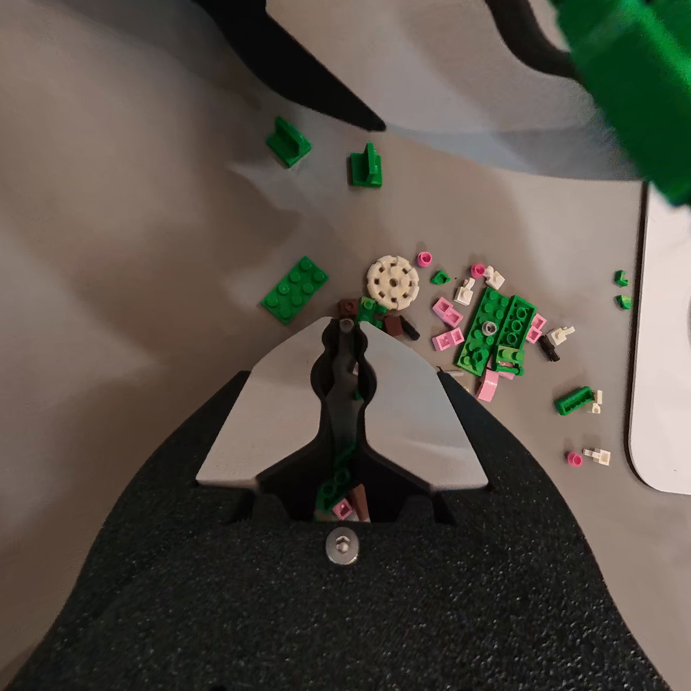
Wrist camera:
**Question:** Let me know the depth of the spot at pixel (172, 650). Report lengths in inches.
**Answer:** 1.5 inches

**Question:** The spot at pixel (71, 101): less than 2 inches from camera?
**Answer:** no

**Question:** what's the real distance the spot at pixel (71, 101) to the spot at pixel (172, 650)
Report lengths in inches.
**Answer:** 7.8 inches

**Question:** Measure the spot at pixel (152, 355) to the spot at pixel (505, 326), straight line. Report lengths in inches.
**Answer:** 7.0 inches

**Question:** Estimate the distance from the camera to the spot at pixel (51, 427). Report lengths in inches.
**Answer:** 4.7 inches

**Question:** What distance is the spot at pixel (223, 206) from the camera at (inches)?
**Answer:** 5.4 inches

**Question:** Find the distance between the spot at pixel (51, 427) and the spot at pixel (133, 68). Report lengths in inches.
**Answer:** 6.4 inches

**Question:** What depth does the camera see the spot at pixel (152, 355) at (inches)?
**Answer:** 5.0 inches

